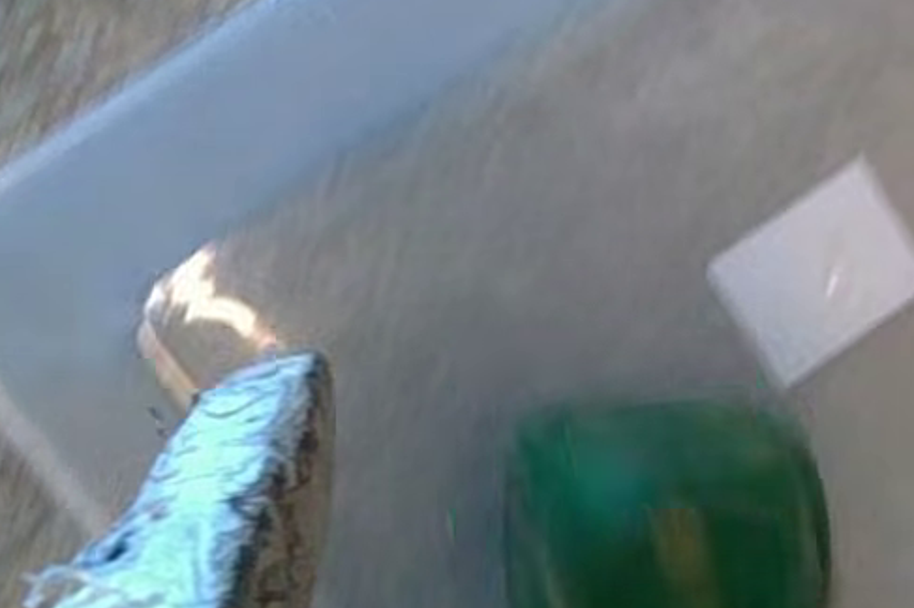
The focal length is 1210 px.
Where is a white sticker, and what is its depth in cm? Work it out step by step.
Pixel: (821, 271)
Endpoints: (741, 331), (899, 220)
Apparent size = sqrt((899 - 741)^2 + (331 - 220)^2) = 193 px
Real size ≈ 4.3 cm
Distance from the camera = focal length * real size / apparent size = 1210 * 4.3 / 193 = 27.0 cm
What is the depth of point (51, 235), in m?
0.185
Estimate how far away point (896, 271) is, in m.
0.257
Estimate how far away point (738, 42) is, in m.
0.248
